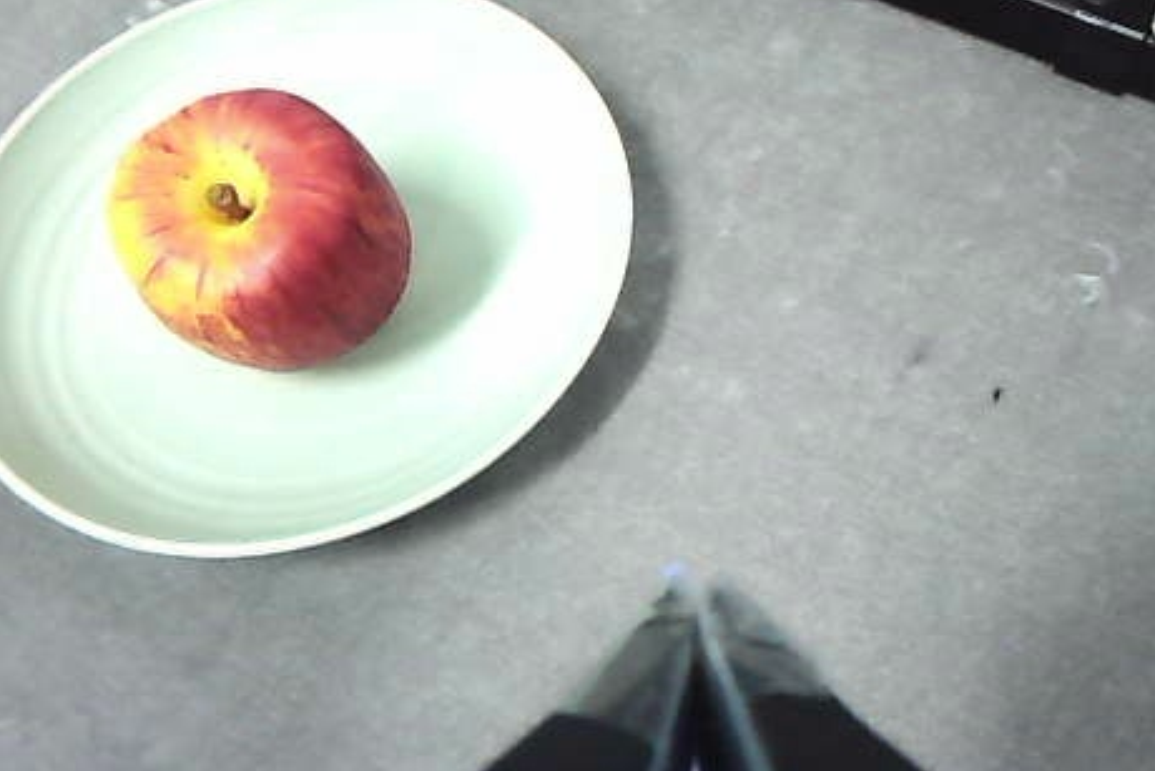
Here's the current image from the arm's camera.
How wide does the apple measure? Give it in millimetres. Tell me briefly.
Approximately 65 millimeters.
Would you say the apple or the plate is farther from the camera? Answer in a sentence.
I'd go with the plate.
